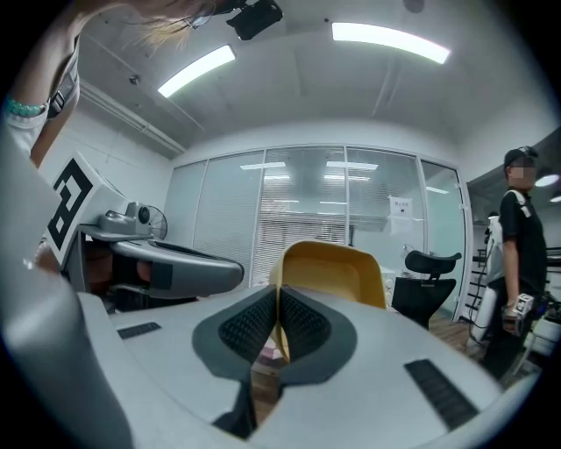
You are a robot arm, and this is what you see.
the spot at (164, 235) vs the spot at (258, 217), which is further away The spot at (164, 235).
the spot at (242, 250) vs the spot at (224, 283), which is further away The spot at (242, 250).
the spot at (232, 133) vs the spot at (320, 165), which is further away The spot at (232, 133).
what is distance of the spot at (266, 173) to the camera
In feet, please. Around 5.6 feet.
what is distance between the spot at (224, 283) and the spot at (258, 217)
In feet, please. Around 5.2 feet.
